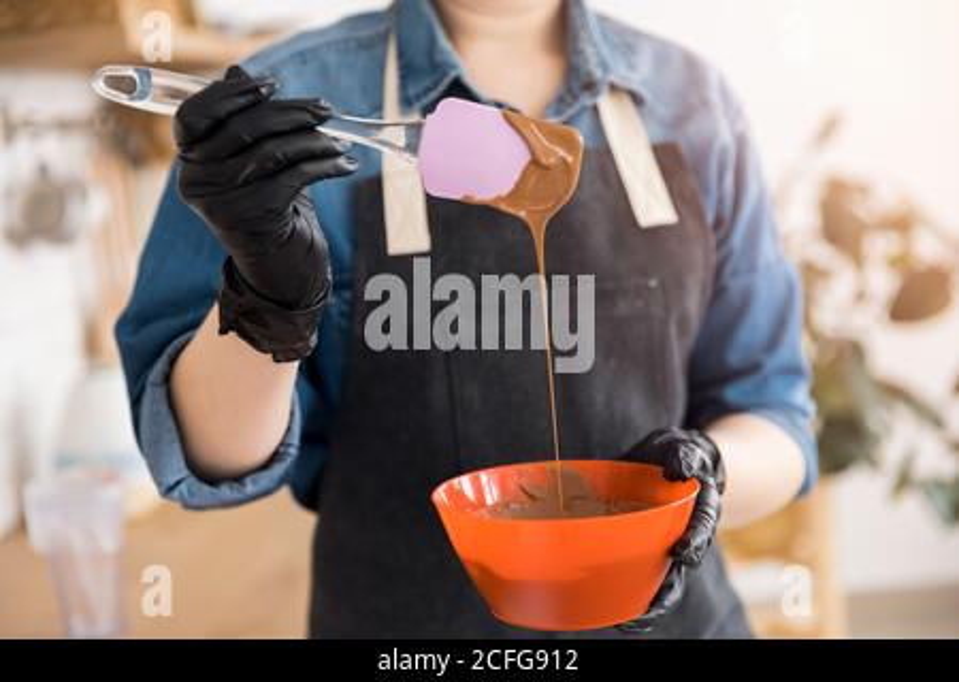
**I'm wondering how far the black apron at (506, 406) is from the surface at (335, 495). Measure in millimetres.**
157 mm

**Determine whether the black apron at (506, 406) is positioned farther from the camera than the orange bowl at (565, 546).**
Yes

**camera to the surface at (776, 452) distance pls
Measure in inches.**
54.1 in

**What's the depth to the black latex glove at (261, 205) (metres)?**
1.012 m

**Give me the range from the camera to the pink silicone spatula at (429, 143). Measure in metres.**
1.107 m

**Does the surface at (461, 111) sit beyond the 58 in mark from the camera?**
No

